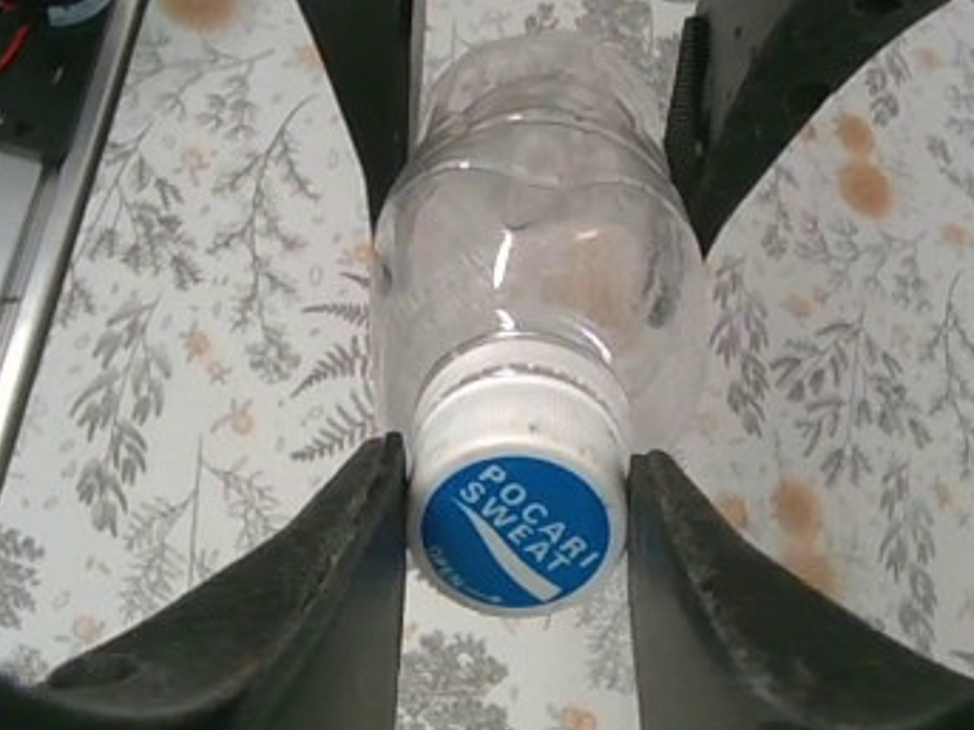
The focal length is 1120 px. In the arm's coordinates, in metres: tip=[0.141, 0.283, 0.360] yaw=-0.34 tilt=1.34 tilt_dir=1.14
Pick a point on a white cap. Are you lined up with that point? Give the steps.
White cap: pixel (518, 489)
Going straight down, the gripper lands at: (520, 474)
Error right in the image ≈ -0.002 m
Error up in the image ≈ -0.004 m
Image right, in the arm's axes = (cos(yaw), sin(yaw)) = (cos(-0.34), sin(-0.34)) = (0.943, -0.333)
Image up, in the arm's axes = (-sin(yaw), cos(yaw)) = (0.333, 0.943)
Move = error right · image right + error up · image up = -0.002 · (0.943, -0.333) + (-0.004) · (0.333, 0.943) = (-0.003, -0.003) m
Goal = tip + move = (0.141, 0.283) + (-0.003, -0.003) = (0.138, 0.280) m
Length of the move = √((-0.003)² + (-0.003)²) = 0.004 m
Lined up (within 0.02 m)? 0.004 < 0.02, so yes
